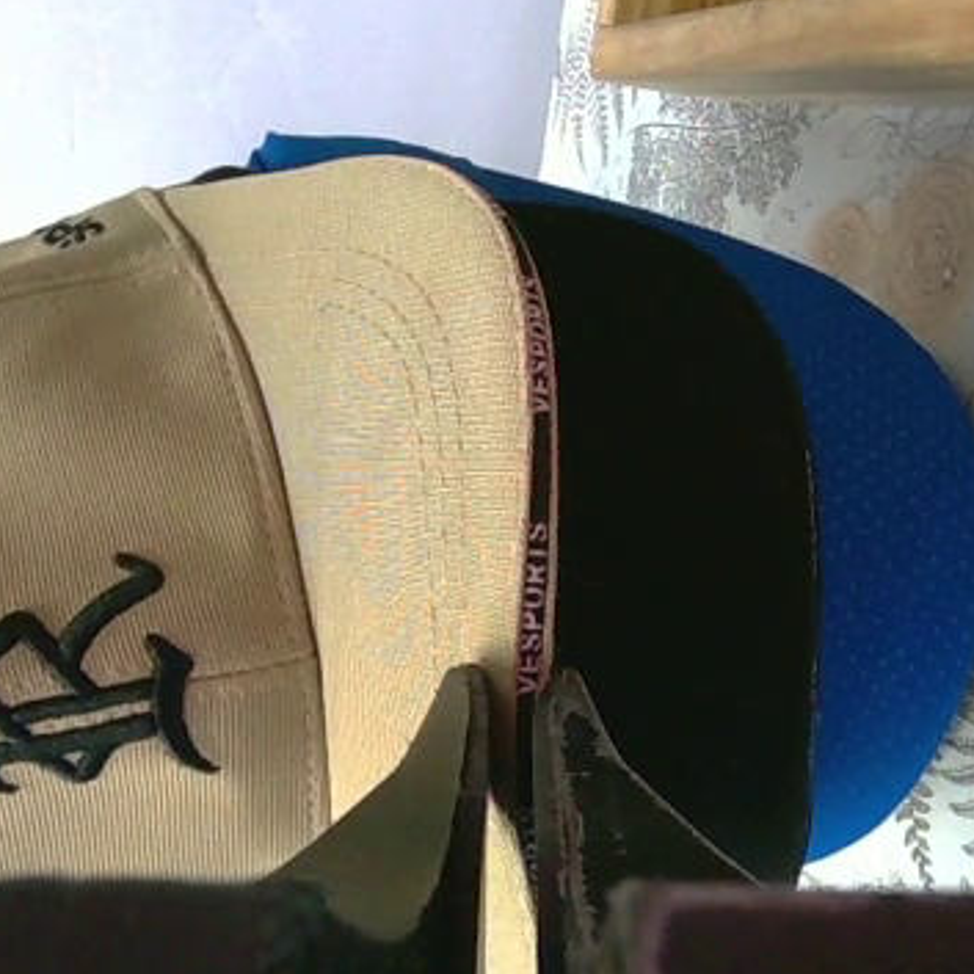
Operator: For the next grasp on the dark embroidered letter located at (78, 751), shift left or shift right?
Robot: left
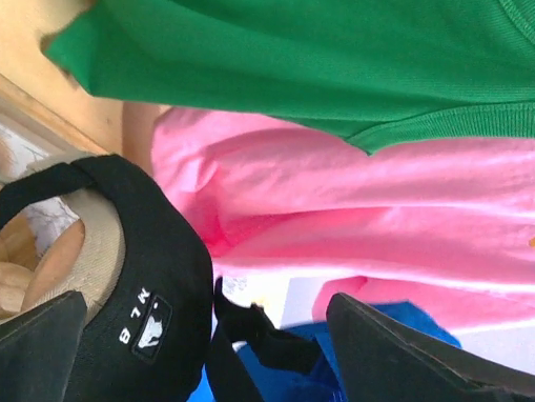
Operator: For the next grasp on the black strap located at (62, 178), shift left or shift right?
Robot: left
